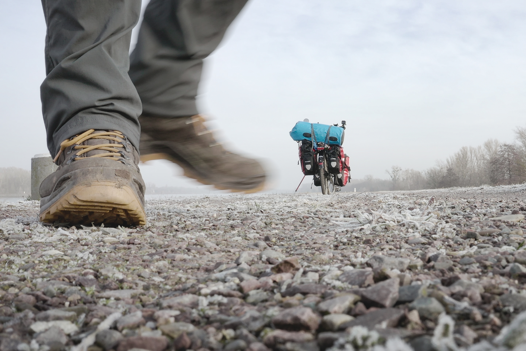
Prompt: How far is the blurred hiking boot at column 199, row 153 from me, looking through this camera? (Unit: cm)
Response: 87.5 cm

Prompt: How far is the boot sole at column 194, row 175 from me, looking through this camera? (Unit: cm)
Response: 91.9 cm

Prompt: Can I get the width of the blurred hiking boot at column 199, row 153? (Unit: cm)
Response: 9.2 cm

